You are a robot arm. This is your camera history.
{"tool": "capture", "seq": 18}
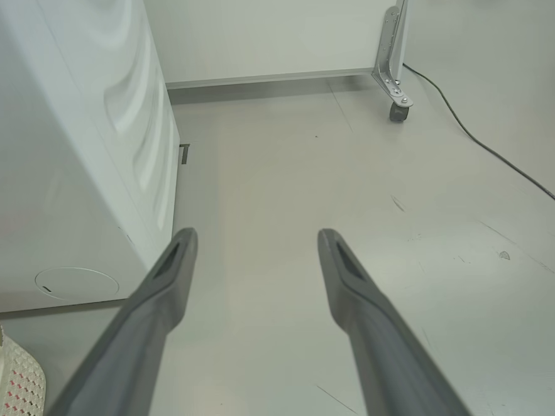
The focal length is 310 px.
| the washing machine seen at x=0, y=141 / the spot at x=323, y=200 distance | 53 centimetres |
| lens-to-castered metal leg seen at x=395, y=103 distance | 82 centimetres |
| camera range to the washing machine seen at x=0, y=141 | 23 centimetres |
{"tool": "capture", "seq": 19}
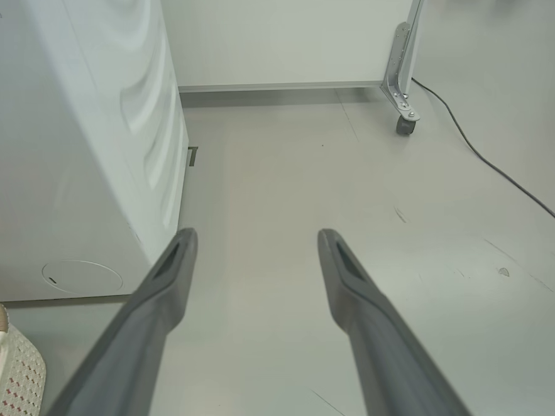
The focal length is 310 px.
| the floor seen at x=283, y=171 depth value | 74 centimetres |
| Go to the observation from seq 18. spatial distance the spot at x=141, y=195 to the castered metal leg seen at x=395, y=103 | 67 centimetres |
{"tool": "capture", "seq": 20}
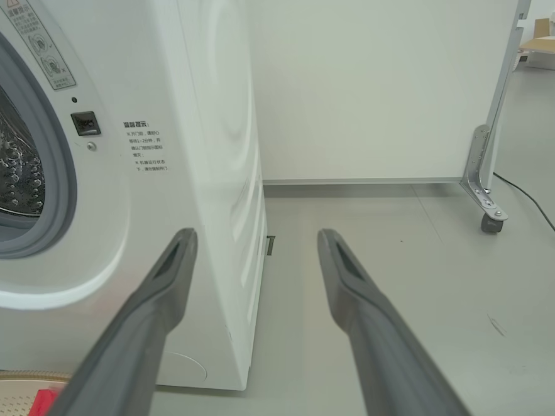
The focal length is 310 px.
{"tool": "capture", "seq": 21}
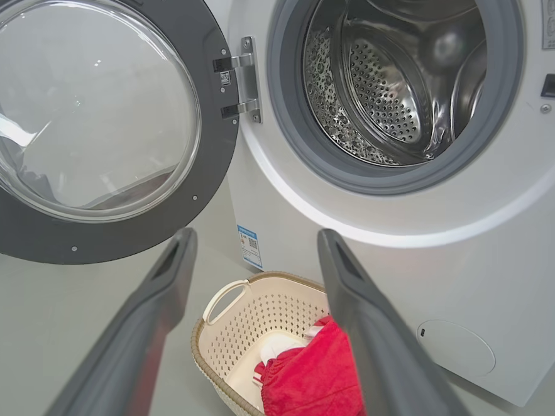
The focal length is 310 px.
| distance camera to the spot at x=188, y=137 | 45 centimetres |
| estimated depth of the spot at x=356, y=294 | 9 centimetres |
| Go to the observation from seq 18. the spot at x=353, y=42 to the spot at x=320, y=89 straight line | 16 centimetres |
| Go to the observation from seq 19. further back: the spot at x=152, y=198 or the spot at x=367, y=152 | the spot at x=367, y=152 |
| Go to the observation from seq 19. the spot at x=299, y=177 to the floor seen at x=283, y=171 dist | 4 centimetres |
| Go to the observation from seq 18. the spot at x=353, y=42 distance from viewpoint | 84 centimetres |
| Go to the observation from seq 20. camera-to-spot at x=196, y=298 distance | 34 centimetres |
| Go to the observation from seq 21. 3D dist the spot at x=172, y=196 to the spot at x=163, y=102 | 14 centimetres |
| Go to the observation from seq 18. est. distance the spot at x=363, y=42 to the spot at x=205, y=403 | 89 centimetres |
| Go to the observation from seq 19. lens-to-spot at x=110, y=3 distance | 33 centimetres |
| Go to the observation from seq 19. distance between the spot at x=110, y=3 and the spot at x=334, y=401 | 55 centimetres |
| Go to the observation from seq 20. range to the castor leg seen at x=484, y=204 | 84 centimetres |
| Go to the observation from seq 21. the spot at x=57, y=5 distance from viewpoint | 32 centimetres |
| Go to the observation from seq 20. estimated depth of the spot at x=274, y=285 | 69 centimetres |
